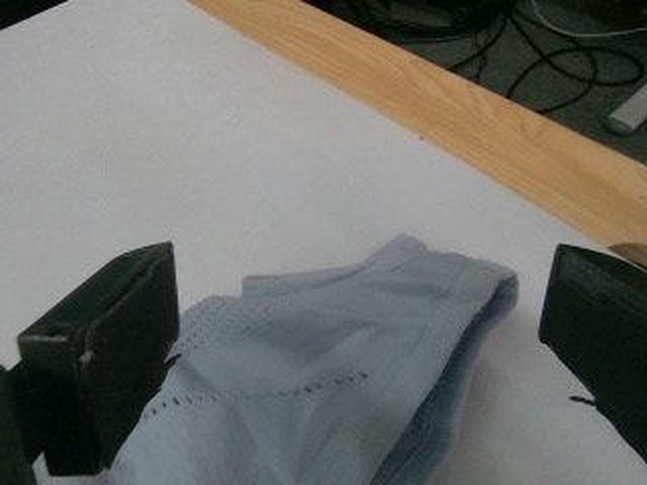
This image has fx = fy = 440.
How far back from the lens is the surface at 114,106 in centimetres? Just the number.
34.4

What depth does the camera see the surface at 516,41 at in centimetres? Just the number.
145.3

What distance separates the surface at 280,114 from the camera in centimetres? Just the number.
32.7

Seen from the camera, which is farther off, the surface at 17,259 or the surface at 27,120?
surface at 27,120

